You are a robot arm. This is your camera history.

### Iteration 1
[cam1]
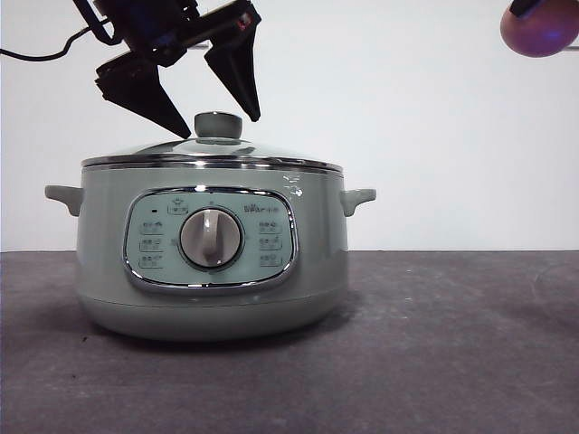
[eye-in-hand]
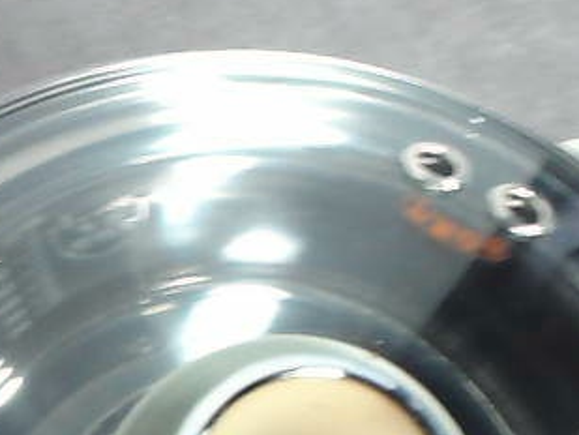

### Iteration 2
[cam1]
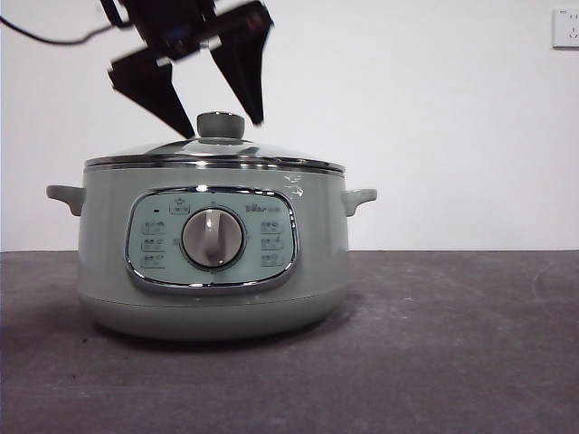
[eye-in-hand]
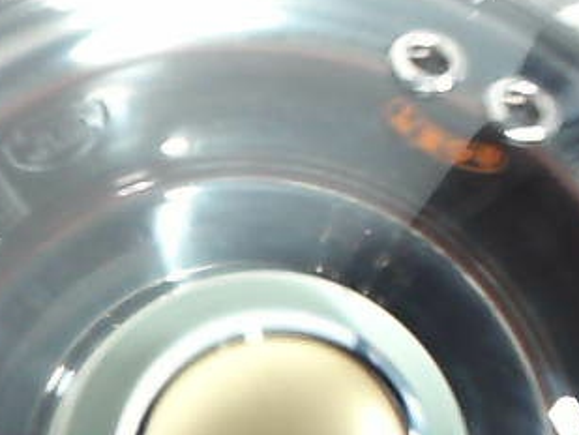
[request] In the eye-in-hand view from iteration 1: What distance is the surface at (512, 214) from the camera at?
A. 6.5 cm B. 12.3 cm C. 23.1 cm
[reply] C
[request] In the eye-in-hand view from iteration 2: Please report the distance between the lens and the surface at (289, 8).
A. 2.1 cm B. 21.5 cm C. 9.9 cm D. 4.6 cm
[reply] B
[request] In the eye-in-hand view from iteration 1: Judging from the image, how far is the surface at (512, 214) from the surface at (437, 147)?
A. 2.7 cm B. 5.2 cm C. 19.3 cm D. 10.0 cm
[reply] A
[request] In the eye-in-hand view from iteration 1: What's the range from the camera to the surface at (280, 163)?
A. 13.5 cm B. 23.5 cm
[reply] B
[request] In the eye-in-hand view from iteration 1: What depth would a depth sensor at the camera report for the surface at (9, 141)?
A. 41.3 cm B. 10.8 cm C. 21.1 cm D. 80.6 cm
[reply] C
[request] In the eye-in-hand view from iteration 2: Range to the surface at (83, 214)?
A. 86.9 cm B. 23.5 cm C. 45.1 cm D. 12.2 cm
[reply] B
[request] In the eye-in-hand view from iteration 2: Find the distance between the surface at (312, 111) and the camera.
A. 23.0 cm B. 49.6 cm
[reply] A
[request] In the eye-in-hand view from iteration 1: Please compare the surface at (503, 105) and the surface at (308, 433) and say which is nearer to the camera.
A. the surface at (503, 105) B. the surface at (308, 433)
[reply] B
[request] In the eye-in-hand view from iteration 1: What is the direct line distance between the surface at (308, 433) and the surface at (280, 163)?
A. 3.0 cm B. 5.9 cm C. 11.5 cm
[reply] C
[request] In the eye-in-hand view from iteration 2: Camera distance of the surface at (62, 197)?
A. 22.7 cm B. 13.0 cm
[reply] A
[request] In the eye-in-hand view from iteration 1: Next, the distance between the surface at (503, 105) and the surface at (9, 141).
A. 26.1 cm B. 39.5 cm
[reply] A
